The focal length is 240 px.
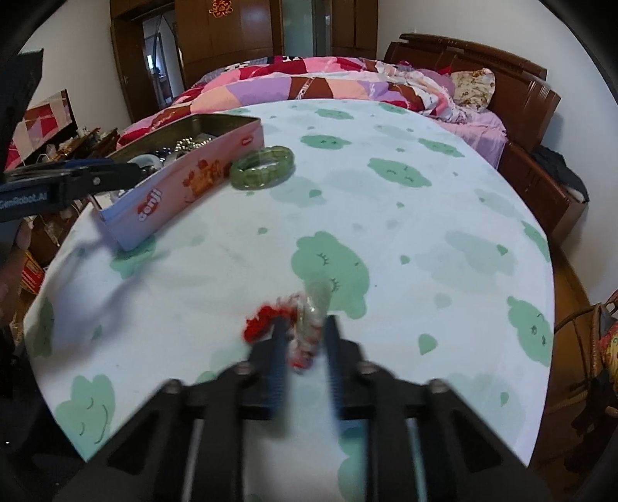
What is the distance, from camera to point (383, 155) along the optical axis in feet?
0.821

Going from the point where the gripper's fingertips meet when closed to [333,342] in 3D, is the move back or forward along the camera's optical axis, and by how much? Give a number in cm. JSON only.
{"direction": "back", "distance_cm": 3.2}

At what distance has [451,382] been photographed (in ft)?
0.307

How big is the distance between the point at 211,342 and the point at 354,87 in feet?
3.619

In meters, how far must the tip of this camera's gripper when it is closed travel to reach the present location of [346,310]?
0.027

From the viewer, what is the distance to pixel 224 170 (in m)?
0.222

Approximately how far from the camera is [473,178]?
0.219m

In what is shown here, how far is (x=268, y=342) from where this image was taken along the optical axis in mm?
96

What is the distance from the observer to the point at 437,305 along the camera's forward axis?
12.8cm

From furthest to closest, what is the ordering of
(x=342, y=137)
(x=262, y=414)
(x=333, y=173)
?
(x=342, y=137) → (x=333, y=173) → (x=262, y=414)

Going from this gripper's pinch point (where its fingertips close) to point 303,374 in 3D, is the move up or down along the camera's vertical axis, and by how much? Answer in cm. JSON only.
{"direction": "down", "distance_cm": 1.8}

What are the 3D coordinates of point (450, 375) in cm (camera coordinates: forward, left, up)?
(9.7, -7.8, -5.9)

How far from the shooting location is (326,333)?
4.31 inches

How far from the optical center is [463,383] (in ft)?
0.300

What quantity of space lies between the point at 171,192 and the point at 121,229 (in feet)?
0.184

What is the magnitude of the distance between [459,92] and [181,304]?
5.554 ft

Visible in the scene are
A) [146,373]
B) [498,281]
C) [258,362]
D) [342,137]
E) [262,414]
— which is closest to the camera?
[262,414]

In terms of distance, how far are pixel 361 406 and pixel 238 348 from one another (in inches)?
3.05

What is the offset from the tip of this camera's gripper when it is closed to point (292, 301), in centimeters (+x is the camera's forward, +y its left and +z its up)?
(0.2, 0.6, 1.5)

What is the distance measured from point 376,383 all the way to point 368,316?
0.063 m

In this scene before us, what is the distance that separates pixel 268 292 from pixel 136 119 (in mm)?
3842

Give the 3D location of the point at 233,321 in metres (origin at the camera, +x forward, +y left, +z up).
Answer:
(0.130, 0.039, -0.033)

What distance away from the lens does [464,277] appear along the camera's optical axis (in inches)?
5.40

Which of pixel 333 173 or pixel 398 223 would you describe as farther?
pixel 333 173

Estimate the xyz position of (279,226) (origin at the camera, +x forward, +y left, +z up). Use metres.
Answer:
(0.180, 0.017, 0.029)

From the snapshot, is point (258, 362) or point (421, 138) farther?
point (421, 138)

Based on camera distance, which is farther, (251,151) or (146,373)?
(251,151)
